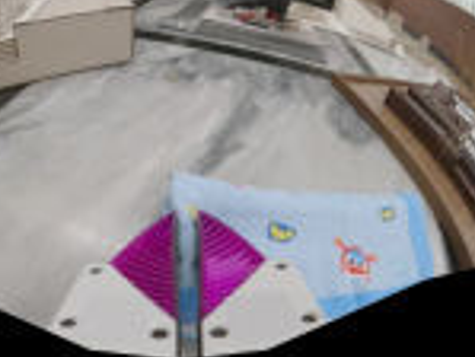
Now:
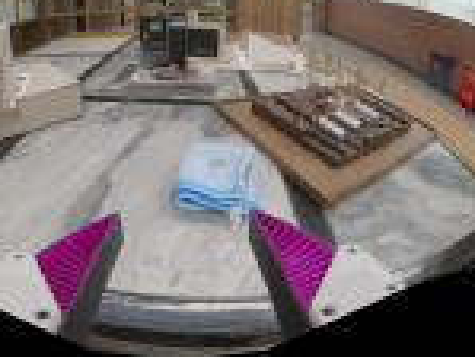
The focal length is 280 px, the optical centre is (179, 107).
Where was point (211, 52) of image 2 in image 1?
[326, 1]
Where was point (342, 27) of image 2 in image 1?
[402, 12]
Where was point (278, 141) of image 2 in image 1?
[428, 165]
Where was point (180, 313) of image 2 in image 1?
out of view
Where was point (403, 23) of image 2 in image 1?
[461, 27]
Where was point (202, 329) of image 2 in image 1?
out of view
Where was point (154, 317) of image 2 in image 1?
out of view
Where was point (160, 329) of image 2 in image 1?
out of view
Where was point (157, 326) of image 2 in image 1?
out of view
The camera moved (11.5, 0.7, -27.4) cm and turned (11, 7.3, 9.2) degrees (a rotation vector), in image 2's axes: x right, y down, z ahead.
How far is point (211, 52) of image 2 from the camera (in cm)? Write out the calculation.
In image 1: (326, 1)
Lens distortion: too large to triangulate
Depth by eye ≈ 85.5 cm
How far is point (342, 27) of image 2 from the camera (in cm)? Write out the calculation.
In image 1: (402, 12)
Lens distortion: too large to triangulate
Depth by eye ≈ 559.4 cm
